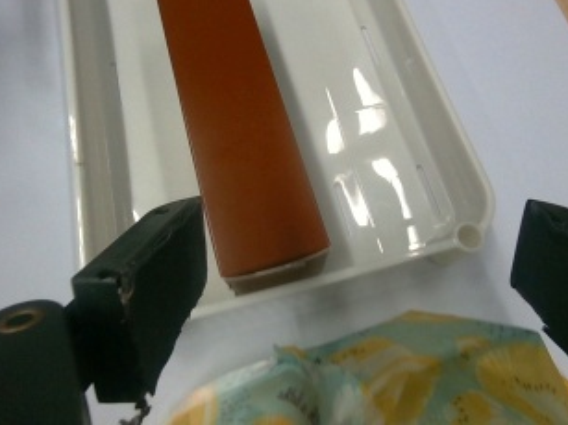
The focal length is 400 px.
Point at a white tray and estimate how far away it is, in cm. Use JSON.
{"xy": [400, 183], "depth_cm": 25.0}
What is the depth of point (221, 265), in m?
0.166
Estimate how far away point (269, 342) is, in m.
0.214
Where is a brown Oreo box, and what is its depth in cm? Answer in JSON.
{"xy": [267, 228], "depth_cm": 17.3}
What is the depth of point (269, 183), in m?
0.180
